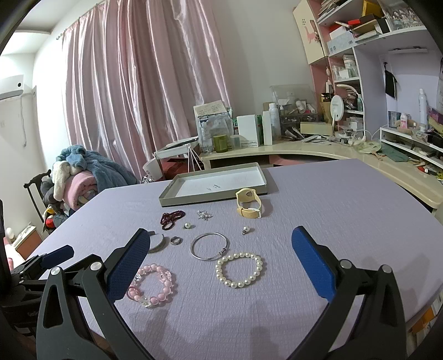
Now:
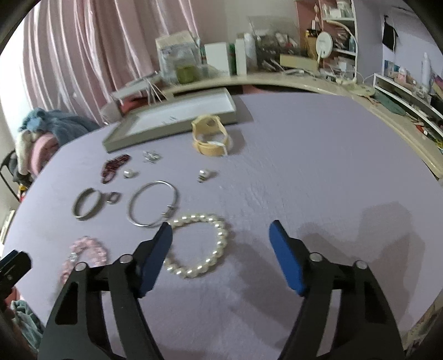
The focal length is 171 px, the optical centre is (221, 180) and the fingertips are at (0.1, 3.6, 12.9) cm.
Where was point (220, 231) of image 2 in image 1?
[258, 262]
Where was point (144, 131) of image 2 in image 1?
[194, 194]
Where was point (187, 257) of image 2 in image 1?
[237, 276]
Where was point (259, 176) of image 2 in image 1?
[282, 231]
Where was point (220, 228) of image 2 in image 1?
[258, 260]
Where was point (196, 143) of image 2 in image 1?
[239, 208]
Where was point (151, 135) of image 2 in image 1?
[200, 199]
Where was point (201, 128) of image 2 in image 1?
[242, 197]
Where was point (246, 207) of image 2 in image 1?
[273, 249]
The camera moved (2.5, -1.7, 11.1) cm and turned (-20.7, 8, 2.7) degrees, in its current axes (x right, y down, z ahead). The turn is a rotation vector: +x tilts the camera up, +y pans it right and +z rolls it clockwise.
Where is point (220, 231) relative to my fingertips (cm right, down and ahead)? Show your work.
In image 1: (258, 262)
Lens distortion: too large to triangulate
Depth by eye ≈ 15.2 cm
Right of the camera ≈ 0.0 cm
Down from the camera ≈ 4.7 cm
Offset = (right, down, depth) − fingertips = (0.0, 4.7, 15.2) − (0.1, 3.6, 12.9) = (-0.1, 1.1, 2.3) cm
Would closing now pinch that exact spot? no
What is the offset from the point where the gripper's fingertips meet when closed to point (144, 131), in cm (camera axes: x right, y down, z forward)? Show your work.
In image 1: (194, 194)
Lens distortion: too large to triangulate
Depth by eye ≈ 29.6 cm
Right of the camera ≈ -14.8 cm
Down from the camera ≈ -9.5 cm
Offset = (right, down, depth) − fingertips = (-14.8, -9.5, 29.6) − (0.1, 3.6, 12.9) = (-14.9, -13.1, 16.7) cm
Would closing now pinch that exact spot? no
